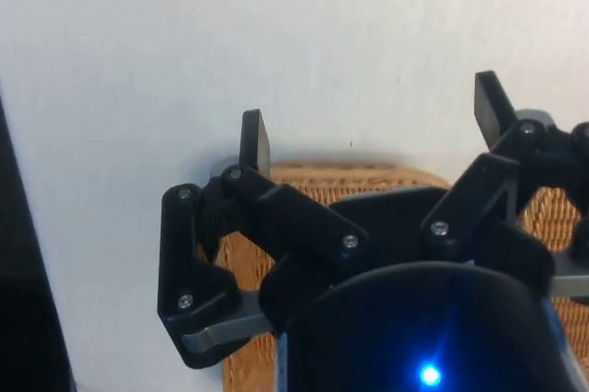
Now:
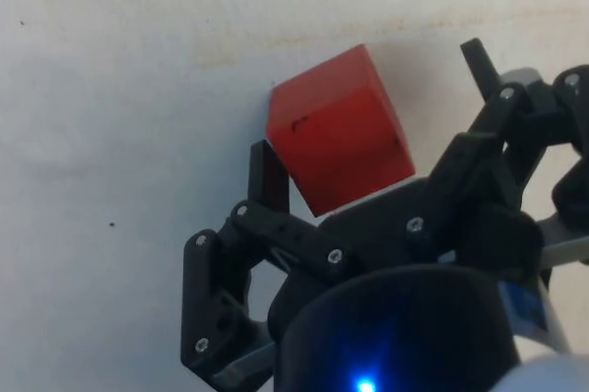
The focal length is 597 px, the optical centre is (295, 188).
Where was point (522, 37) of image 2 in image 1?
out of view
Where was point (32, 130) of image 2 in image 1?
out of view
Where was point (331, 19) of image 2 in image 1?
out of view
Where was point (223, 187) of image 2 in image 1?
out of view
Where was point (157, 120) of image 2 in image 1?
out of view
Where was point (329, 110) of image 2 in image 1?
out of view
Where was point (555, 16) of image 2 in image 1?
out of view
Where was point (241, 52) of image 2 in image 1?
out of view
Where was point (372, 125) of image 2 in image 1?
out of view
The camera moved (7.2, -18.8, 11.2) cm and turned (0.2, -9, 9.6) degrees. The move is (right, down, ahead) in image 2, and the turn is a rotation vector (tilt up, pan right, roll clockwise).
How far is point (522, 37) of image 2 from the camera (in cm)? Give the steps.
In image 1: out of view, so can't triangulate
Depth ~ 27.8 cm
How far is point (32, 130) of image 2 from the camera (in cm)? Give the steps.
In image 1: out of view, so can't triangulate
Depth ~ 30.7 cm
